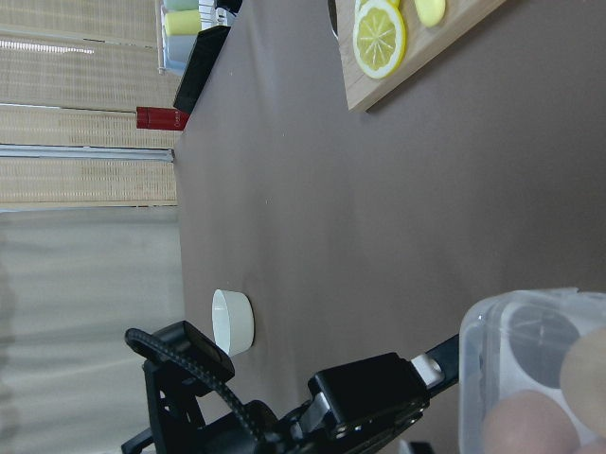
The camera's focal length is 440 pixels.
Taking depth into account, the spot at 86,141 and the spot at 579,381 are two hundred one centimetres apart.
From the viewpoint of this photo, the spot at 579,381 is eighteen centimetres away.
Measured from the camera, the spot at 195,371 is twenty-four centimetres away.
